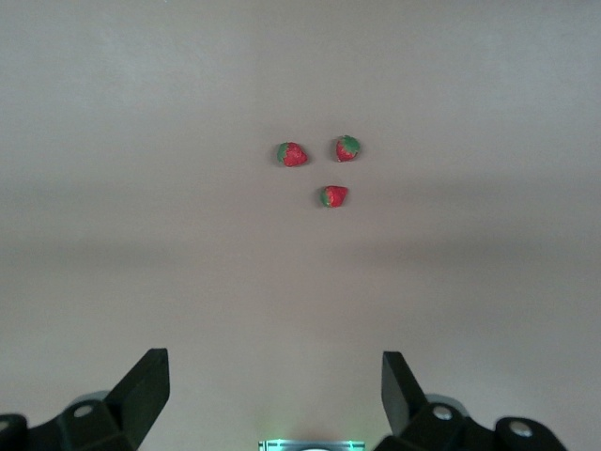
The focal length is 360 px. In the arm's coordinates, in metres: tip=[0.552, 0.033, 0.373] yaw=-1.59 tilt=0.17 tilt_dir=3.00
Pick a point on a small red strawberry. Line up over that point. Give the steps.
Small red strawberry: pixel (291, 154)
Where the gripper would land: (298, 194)
Error right in the image ≈ -0.007 m
Error up in the image ≈ 0.060 m
Image right, in the arm's axes = (cos(yaw), sin(yaw)) = (cos(-1.59), sin(-1.59)) = (-0.019, -1.000)
Image up, in the arm's axes = (-sin(yaw), cos(yaw)) = (1.000, -0.019)
Move = error right × image right + error up × image up = -0.007 × (-0.019, -1.000) + 0.060 × (1.000, -0.019) = (0.060, 0.006) m
Goal = tip + move = (0.552, 0.033) + (0.060, 0.006) = (0.612, 0.039) m
Length of the move = √(0.060² + 0.006²) = 0.060 m
Lined up before moving (within 0.02 m)? 0.060 ≥ 0.02, so no
